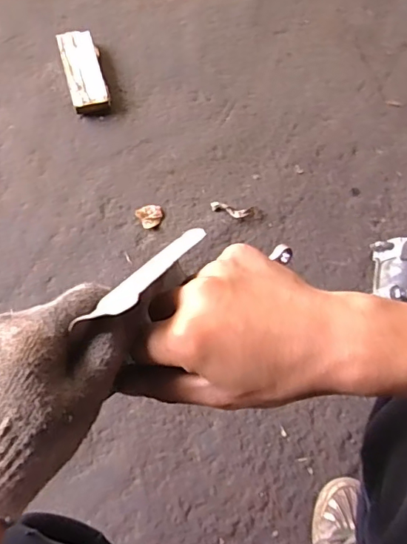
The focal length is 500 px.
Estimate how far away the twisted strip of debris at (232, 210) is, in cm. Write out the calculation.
Opposite edges: (209, 205), (254, 213)
Real span ≈ 7.4 cm
Apparent span = √((254 − 209)² + (213 − 205)²) = 46 px
Depth = focal length × real span ÷ apparent span = 500 × 7.4 ÷ 46 = 80.4 cm
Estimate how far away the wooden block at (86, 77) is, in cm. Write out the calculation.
Opposite edges: (73, 30), (94, 114)
Real span ≈ 15.1 cm
Apparent span = √((94 − 73)² + (114 − 30)²) = 87 px
Depth = focal length × real span ÷ apparent span = 500 × 15.1 ÷ 87 = 86.8 cm
